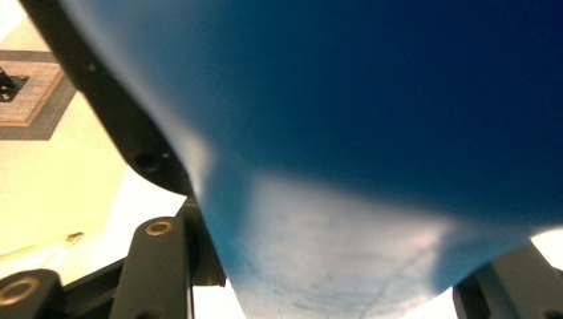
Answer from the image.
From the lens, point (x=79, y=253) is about 10 in away.
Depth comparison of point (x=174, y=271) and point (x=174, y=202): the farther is point (x=174, y=202).
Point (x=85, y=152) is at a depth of 13 in.
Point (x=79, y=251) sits 10 in from the camera.
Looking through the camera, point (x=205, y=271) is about 3 in away.
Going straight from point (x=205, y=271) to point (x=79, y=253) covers 10 in.
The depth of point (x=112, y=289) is 3 in.
